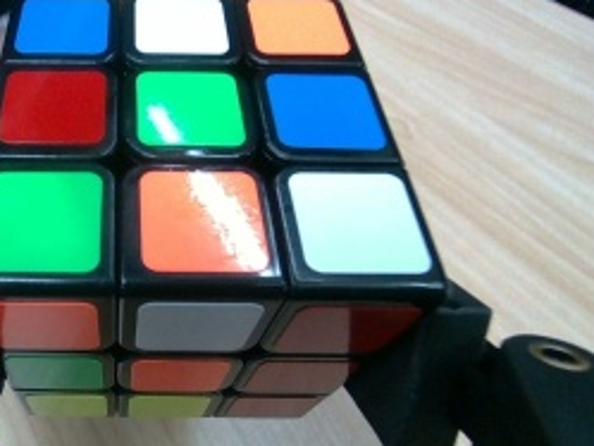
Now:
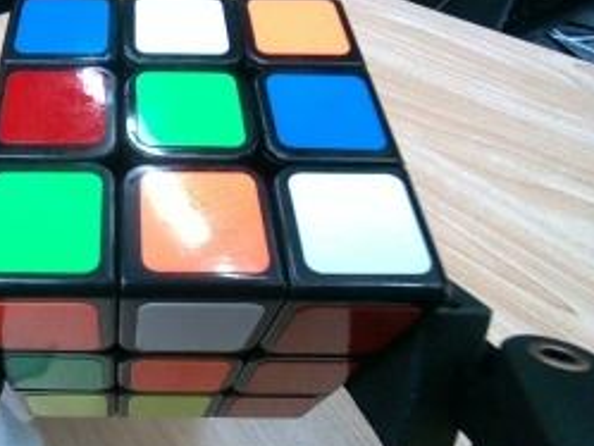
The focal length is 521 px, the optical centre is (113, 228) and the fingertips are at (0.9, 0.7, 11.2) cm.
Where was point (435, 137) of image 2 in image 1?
[485, 100]
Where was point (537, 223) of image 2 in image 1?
[581, 195]
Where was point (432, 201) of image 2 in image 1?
[477, 162]
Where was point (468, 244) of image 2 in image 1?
[510, 208]
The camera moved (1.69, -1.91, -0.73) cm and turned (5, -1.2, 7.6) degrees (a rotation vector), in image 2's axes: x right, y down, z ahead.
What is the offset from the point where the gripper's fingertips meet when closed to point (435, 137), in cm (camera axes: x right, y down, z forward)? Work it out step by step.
In image 1: (485, 100)
Lens distortion: small
Without the rotation = (485, 100) rotated by (-5, 1.2, -7.6) degrees = (476, 98)
Shift in x = 476 - 435 = 41 px
Pixels from centre = 476 - 113 = 363 px
Depth = (focal length * move right - pixels from centre * move ahead) / shift = (521 * 1.69 - 363 * (-0.73)) / 41 = (880.49 - (-264.99)) / 41 = 1145.48 / 41 = 27.9 cm
Right of the camera ≈ 17.5 cm
Down from the camera ≈ -4.9 cm
From the fingertips = (right, down, depth) - fingertips = (17.5, -4.9, 27.9) - (0.9, 0.7, 11.2) = (16.6, -5.6, 16.7) cm
Between the fingers? no
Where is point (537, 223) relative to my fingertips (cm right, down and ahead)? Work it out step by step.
In image 1: (581, 195)
Lens distortion: small
Without the rotation = (581, 195) rotated by (-5, 1.2, -7.6) degrees = (592, 177)
Shift in x = 592 - 537 = 55 px
Pixels from centre = 592 - 113 = 479 px
Depth = (focal length * move right - pixels from centre * move ahead) / shift = (521 * 1.69 - 479 * (-0.73)) / 55 = (880.49 - (-349.67)) / 55 = 1230.16 / 55 = 22.4 cm
Right of the camera ≈ 18.5 cm
Down from the camera ≈ -0.2 cm
From the fingertips = (right, down, depth) - fingertips = (18.5, -0.2, 22.4) - (0.9, 0.7, 11.2) = (17.6, -0.9, 11.2) cm
Between the fingers? no
